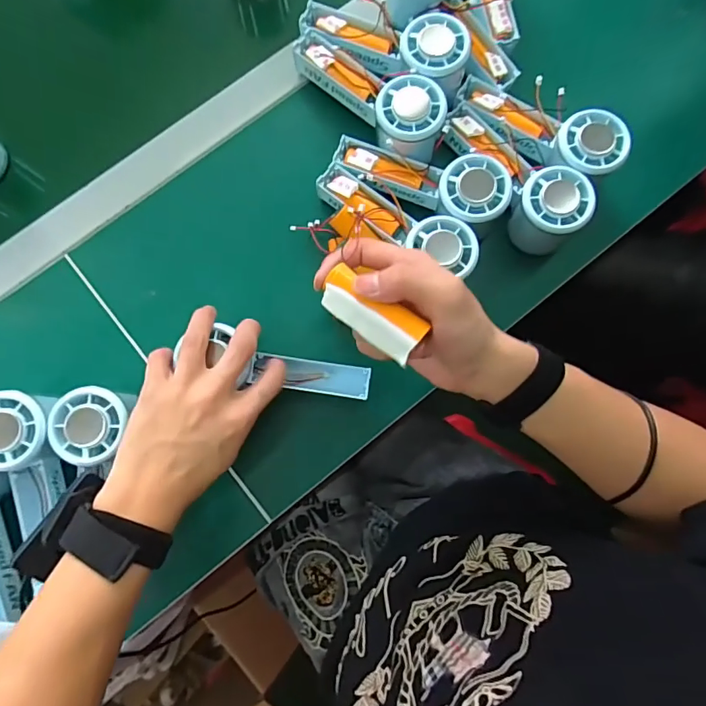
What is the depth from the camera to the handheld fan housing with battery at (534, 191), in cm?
41.1
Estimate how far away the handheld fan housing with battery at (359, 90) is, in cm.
41.1
